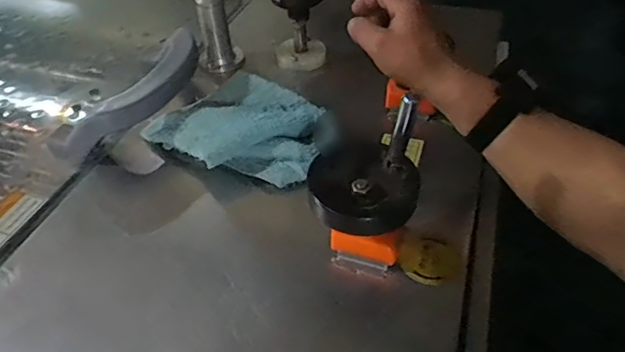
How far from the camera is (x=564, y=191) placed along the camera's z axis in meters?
0.44

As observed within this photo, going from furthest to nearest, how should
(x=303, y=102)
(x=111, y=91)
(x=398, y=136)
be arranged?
(x=111, y=91)
(x=303, y=102)
(x=398, y=136)

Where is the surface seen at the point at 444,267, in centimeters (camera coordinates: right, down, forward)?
(12.8, 8.8, 47.0)

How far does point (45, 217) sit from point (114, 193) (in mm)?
74

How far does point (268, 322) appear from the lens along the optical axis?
43.9 cm

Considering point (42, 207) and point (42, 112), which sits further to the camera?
point (42, 112)

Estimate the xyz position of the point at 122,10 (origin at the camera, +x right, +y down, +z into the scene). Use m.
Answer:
(-0.365, -0.318, 0.935)

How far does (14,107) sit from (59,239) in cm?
32.1

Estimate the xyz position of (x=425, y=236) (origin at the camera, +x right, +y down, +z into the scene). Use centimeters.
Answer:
(11.3, 6.0, 48.8)

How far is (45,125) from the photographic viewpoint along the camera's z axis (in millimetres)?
659

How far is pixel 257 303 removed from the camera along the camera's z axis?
45.0 centimetres

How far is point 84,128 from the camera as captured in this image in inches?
21.80

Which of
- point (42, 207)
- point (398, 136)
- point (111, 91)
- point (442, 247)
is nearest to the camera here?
point (398, 136)

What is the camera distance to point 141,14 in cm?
91.5

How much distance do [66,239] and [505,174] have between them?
44.9 cm

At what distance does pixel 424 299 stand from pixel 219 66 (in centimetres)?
46.8

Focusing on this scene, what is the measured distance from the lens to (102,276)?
45.9 centimetres

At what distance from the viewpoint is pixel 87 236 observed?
49.7 cm

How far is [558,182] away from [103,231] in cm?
44.4

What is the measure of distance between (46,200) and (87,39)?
445 mm

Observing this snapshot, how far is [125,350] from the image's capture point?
1.337ft

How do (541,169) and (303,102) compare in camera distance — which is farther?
(303,102)

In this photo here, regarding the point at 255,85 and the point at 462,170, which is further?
the point at 255,85
